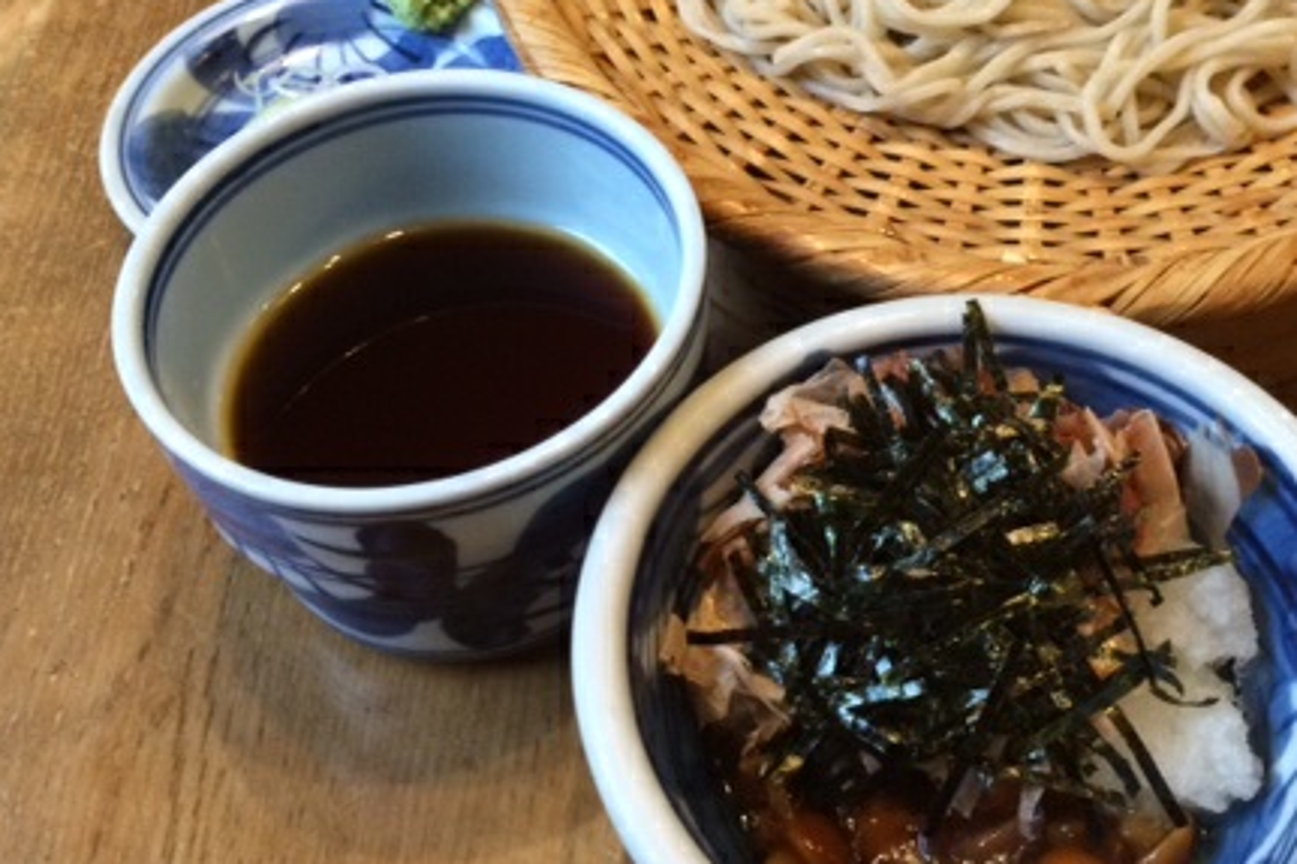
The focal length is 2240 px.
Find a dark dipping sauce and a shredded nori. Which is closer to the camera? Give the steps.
Dark dipping sauce: pixel (431, 356), depth: about 31.9 cm
Shredded nori: pixel (955, 594), depth: about 27.8 cm
Comparison: 27.8 < 31.9
Answer: shredded nori
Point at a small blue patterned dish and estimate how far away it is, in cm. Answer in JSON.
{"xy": [269, 70], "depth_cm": 40.6}
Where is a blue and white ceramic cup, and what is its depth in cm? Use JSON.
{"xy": [341, 200], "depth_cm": 32.2}
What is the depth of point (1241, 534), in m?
0.291
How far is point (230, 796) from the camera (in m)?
0.312
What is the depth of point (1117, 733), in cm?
28.1
